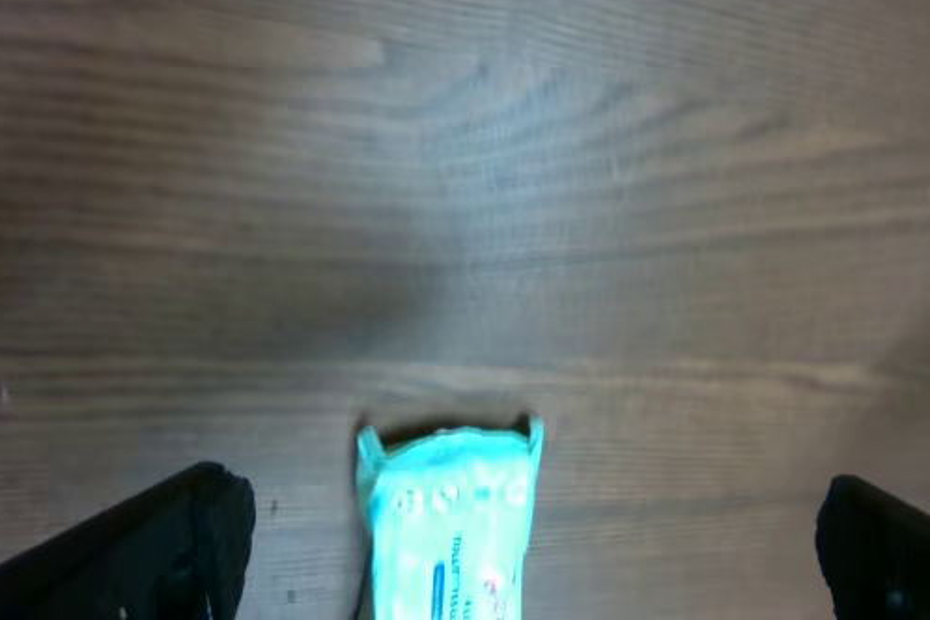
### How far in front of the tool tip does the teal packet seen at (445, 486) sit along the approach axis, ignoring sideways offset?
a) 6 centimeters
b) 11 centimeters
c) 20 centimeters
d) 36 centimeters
b

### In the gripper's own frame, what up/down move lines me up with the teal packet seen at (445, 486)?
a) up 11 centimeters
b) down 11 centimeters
b

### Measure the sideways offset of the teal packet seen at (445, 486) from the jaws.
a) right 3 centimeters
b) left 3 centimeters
b

